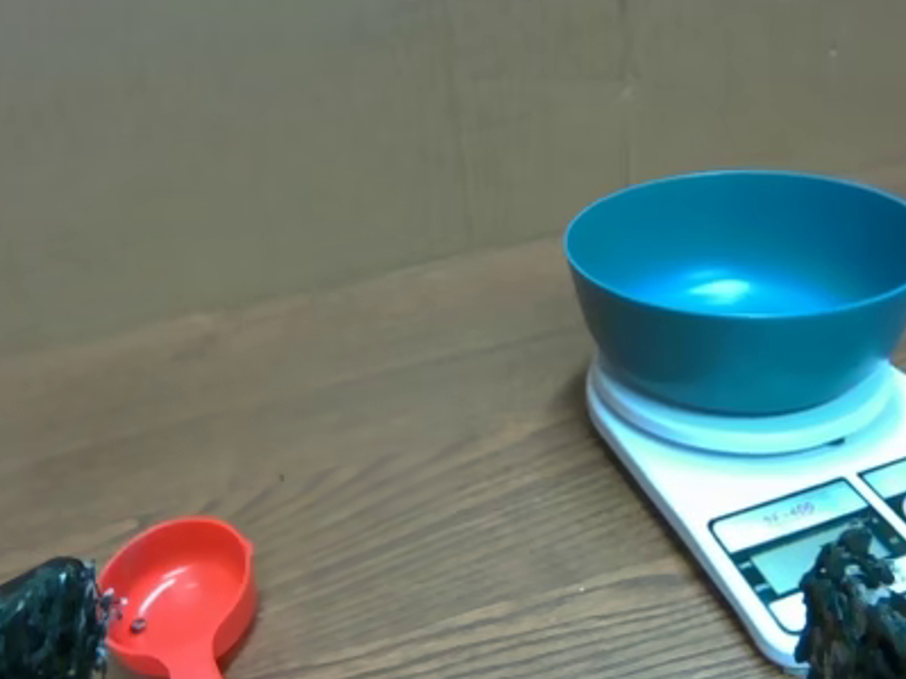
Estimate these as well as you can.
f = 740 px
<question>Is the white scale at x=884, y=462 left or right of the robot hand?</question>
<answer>right</answer>
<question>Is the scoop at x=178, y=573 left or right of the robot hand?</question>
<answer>left</answer>
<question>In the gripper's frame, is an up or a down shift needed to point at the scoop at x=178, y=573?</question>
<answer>down</answer>
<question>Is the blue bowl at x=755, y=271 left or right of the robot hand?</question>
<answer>right</answer>
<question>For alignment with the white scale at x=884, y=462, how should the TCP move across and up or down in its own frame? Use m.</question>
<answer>0.183m right / 0.115m down</answer>
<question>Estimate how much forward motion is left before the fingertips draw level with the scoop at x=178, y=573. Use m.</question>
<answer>0.173m</answer>
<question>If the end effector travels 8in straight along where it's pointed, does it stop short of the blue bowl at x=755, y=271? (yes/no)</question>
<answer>yes</answer>
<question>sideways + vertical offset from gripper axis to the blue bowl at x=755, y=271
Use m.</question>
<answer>0.167m right / 0.077m down</answer>
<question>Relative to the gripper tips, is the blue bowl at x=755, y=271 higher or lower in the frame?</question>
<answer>higher</answer>
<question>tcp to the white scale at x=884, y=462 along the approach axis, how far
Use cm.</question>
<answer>19.2cm</answer>
